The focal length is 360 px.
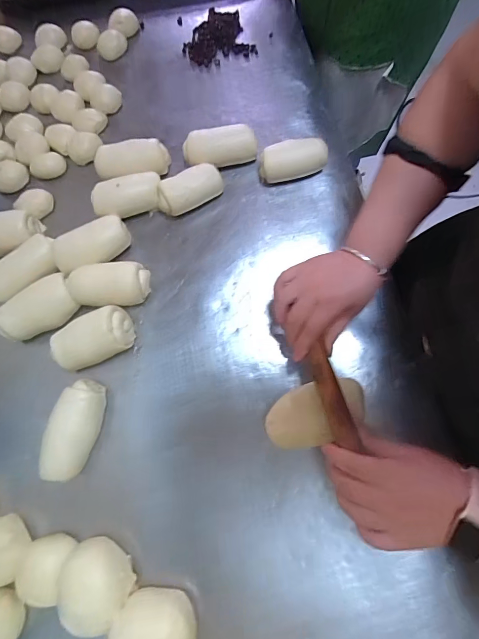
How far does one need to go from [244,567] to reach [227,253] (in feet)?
1.196

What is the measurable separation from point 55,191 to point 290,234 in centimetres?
36.4

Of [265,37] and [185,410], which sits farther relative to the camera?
[265,37]

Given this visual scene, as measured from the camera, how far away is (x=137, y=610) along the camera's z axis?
392 millimetres

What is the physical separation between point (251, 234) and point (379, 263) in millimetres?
193

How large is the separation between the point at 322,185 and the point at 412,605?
505 millimetres

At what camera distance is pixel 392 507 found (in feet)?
1.120

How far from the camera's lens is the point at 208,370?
18.31 inches

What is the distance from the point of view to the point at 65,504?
45.8 cm

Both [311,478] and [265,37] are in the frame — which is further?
[265,37]

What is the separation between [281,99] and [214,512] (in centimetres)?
60.1

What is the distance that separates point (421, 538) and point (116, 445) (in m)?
0.339

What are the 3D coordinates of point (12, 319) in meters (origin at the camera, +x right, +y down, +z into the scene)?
(-0.276, -0.004, 0.470)

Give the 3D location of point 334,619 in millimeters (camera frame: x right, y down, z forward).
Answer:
(100, 303, 400)

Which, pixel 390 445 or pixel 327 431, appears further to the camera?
pixel 327 431

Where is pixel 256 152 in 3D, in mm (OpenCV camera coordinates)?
(26, -252, 516)

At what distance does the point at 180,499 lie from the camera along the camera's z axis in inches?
17.47

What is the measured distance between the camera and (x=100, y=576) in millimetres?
404

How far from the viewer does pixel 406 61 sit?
0.609m

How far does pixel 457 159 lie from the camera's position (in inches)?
13.69

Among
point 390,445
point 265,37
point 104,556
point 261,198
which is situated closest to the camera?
point 390,445

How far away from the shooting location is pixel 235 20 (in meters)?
0.590

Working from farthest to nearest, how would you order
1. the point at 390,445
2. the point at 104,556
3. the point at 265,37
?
the point at 265,37, the point at 104,556, the point at 390,445
